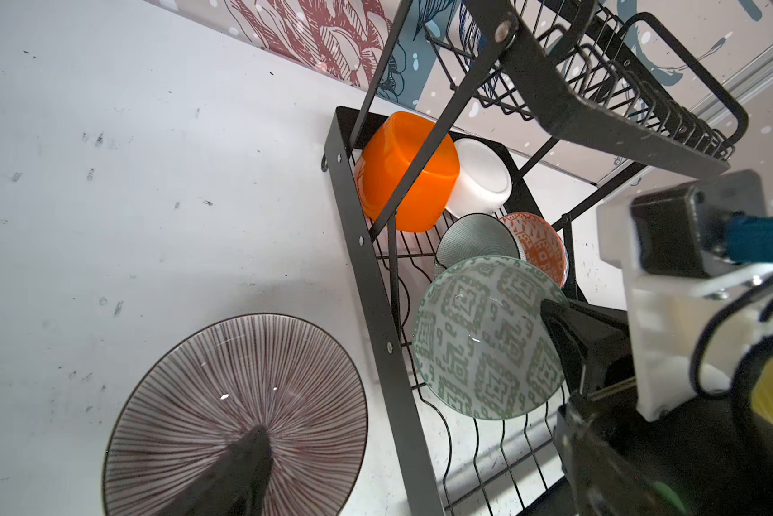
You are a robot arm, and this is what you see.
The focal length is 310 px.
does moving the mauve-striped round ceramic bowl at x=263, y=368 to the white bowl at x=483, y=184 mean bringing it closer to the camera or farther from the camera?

farther

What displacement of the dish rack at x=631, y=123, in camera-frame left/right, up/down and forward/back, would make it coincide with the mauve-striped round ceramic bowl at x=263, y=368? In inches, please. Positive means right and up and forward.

-8.2, -5.1, 1.8

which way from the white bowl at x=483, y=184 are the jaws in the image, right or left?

left

